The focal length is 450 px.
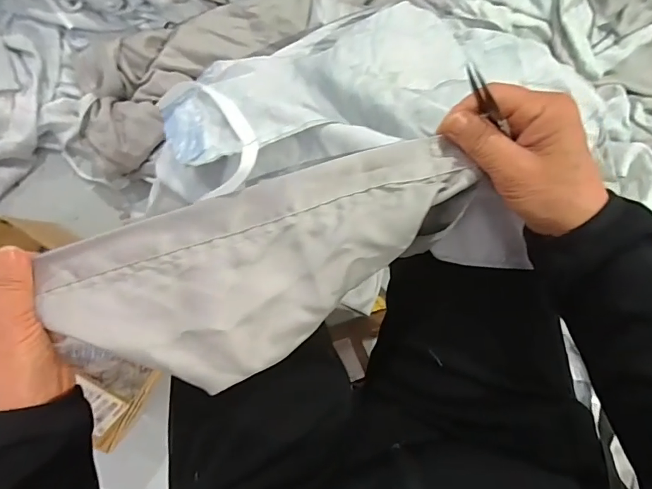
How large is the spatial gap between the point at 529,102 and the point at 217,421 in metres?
0.317

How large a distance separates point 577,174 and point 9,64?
2.772 ft

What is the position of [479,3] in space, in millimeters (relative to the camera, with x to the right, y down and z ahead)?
(250, -392, 726)

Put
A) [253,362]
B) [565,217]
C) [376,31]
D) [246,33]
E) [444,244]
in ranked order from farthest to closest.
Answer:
1. [246,33]
2. [376,31]
3. [444,244]
4. [253,362]
5. [565,217]

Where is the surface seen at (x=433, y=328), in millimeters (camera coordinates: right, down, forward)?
(93, 73, 388)

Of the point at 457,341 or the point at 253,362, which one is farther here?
the point at 457,341

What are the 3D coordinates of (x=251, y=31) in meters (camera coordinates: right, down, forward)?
(-0.122, -0.347, 0.728)

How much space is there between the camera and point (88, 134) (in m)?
0.694

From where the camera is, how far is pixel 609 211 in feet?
0.901

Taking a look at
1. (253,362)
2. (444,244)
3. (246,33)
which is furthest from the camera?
(246,33)

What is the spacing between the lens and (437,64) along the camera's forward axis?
658 millimetres

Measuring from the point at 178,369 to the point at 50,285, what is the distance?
10.8 cm

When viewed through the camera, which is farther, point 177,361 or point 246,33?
point 246,33

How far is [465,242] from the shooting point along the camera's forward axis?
35.9cm

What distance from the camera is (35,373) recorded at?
0.287 metres

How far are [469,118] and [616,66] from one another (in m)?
0.695

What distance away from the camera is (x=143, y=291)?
1.027 feet

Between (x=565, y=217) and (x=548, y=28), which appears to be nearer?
(x=565, y=217)

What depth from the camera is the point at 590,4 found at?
0.725m

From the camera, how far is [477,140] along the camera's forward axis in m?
0.289

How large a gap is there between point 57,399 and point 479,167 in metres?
0.324

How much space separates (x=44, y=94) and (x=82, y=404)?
0.609 metres

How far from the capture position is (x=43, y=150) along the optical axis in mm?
752
